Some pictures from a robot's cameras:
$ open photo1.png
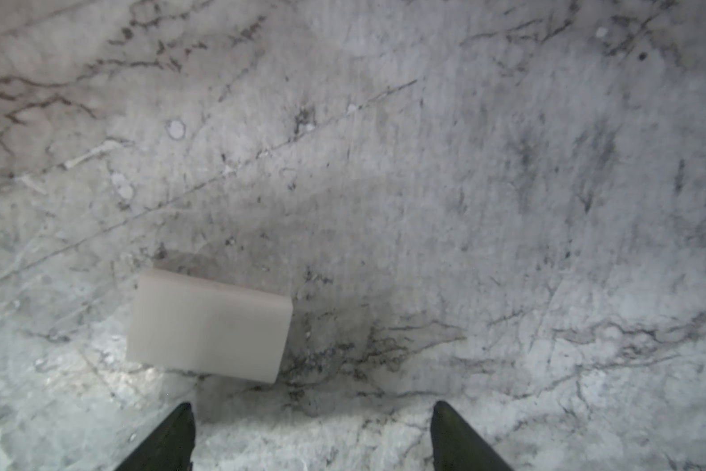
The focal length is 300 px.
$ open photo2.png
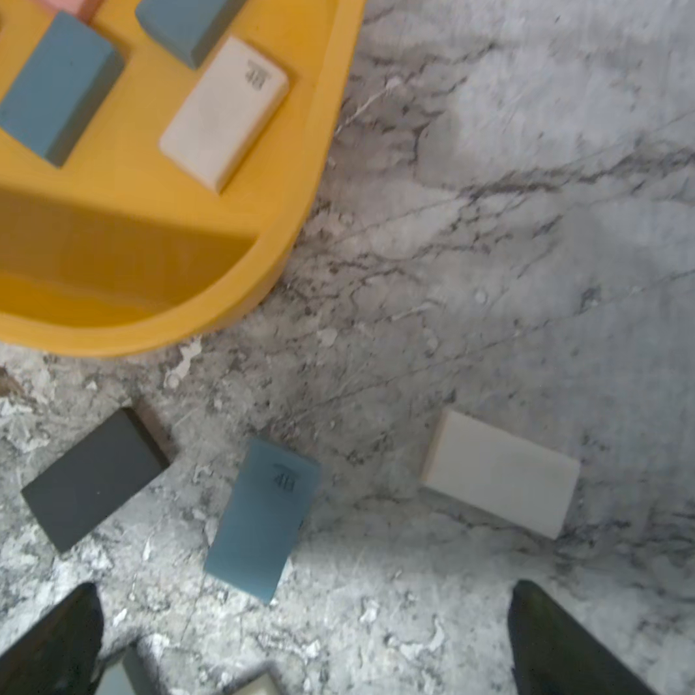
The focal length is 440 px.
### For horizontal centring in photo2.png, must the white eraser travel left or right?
right

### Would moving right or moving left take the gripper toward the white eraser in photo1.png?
left

